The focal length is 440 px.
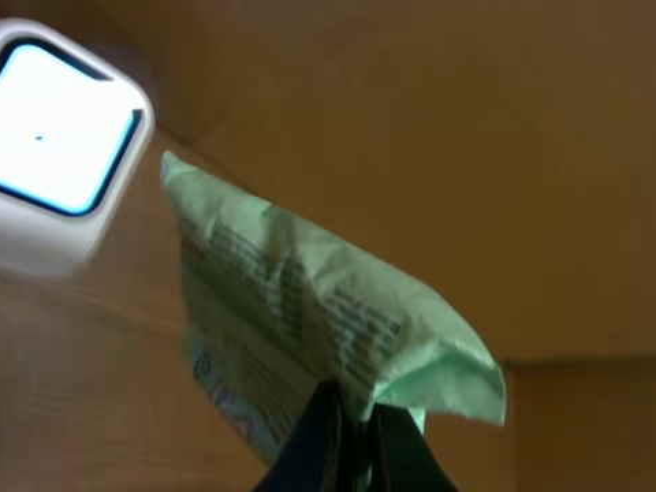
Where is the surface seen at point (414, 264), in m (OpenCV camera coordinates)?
(0.103, 0.022, 0.518)

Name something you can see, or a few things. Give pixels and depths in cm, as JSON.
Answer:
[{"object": "pale green packet", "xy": [301, 301], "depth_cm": 9.7}, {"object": "white scanner", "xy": [33, 137], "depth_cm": 24.1}]

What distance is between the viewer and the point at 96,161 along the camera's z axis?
0.261 metres

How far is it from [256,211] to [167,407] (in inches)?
10.67

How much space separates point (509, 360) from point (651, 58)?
0.597 metres

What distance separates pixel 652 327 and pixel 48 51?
2.213ft

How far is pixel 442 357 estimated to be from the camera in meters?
0.089

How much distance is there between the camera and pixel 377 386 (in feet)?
0.263

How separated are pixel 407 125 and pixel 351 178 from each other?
0.084 m

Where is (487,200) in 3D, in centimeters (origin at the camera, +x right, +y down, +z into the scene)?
(14.6, -4.2, 39.4)

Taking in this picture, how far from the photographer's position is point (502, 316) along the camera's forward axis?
59.9cm

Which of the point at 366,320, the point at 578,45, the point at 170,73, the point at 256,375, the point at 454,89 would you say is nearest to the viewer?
the point at 366,320

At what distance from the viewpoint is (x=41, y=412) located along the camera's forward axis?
281mm

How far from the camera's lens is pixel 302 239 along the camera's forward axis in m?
0.105

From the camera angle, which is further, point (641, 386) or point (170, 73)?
point (641, 386)

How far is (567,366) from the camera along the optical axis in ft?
2.417

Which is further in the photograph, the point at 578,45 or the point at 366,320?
the point at 578,45

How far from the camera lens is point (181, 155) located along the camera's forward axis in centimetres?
39.5
